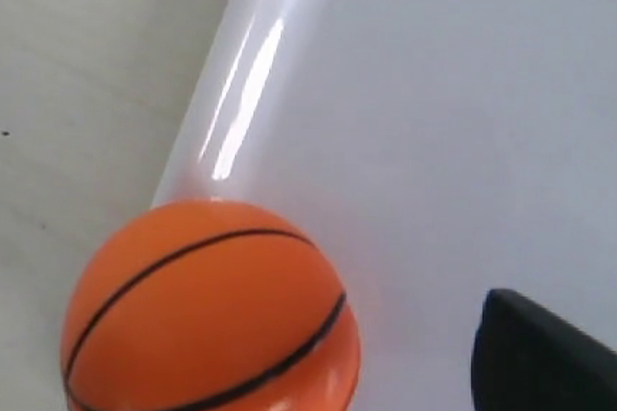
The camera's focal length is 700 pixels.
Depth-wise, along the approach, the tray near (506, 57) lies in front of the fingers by 0.049 m.
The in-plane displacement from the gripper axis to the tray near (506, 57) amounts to 0.064 m right and 0.039 m up.
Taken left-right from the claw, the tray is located 0.064 m right.
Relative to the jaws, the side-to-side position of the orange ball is 0.001 m left.
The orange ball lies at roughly 0.116 m from the camera.
